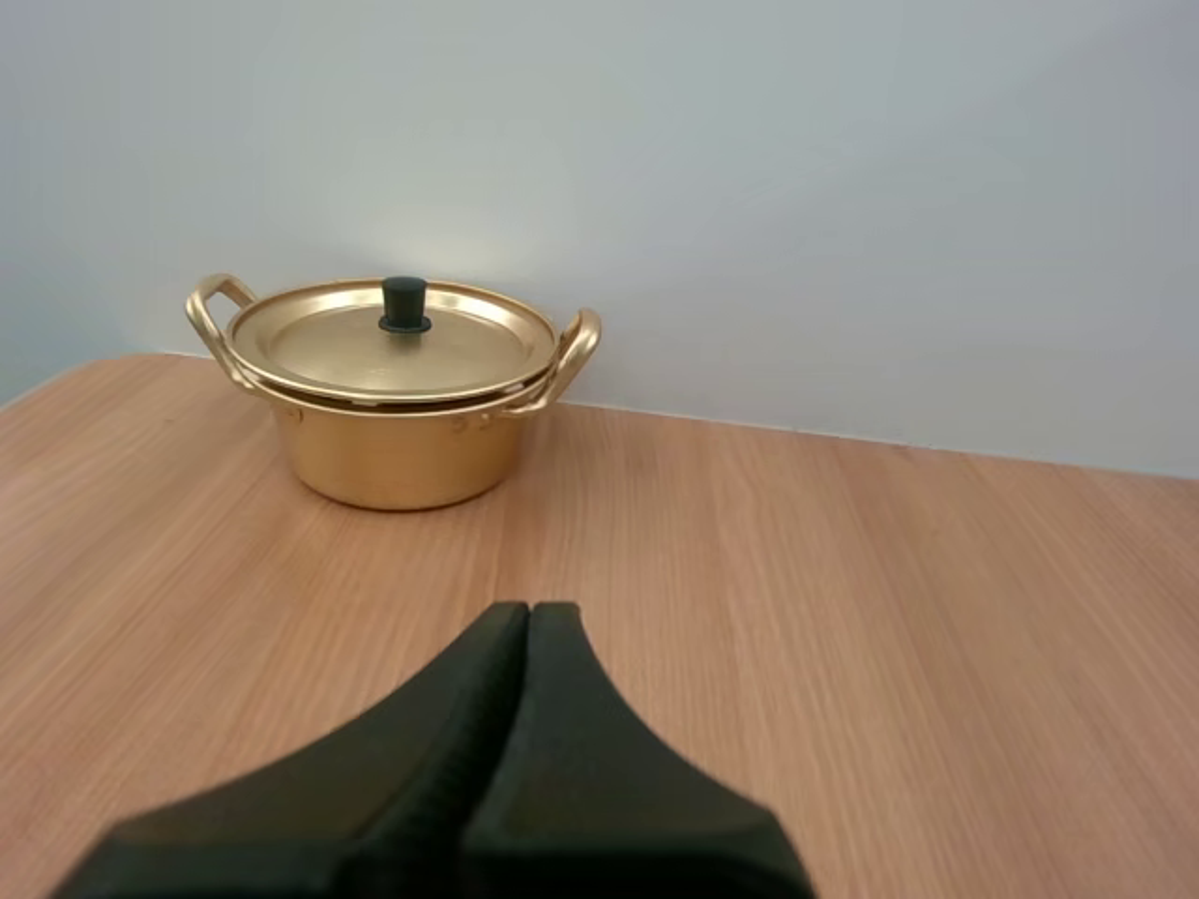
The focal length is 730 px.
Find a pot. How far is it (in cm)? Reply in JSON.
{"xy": [405, 384], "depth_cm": 33.3}
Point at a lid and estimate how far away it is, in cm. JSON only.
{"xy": [371, 341], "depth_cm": 37.3}
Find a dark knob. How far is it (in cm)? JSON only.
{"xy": [405, 317], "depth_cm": 37.9}
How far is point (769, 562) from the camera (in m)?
0.372
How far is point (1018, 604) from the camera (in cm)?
36.6
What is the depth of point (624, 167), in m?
0.426
